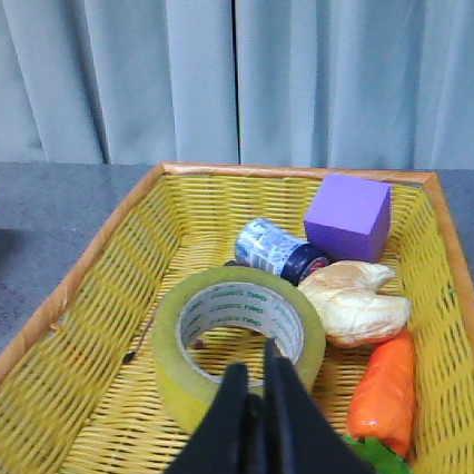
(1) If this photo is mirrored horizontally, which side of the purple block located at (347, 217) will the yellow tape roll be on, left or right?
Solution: right
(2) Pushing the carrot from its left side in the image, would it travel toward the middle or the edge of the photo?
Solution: the edge
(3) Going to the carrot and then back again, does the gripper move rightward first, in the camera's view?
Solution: yes
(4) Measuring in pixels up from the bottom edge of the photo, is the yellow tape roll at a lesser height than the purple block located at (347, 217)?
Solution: yes
